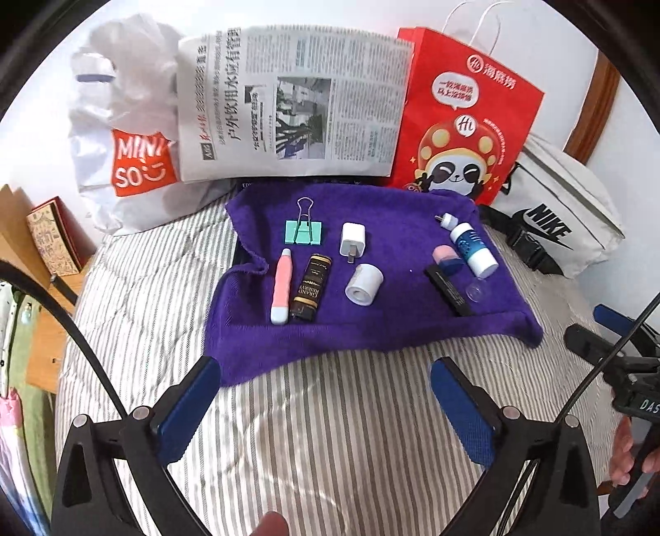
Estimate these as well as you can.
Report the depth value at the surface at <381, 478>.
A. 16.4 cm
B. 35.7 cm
A
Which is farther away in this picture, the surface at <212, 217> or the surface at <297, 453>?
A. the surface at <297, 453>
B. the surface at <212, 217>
B
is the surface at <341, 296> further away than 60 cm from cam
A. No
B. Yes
A
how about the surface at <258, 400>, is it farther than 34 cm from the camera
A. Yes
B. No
B
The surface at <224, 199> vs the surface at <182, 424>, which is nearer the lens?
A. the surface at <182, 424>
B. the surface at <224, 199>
A
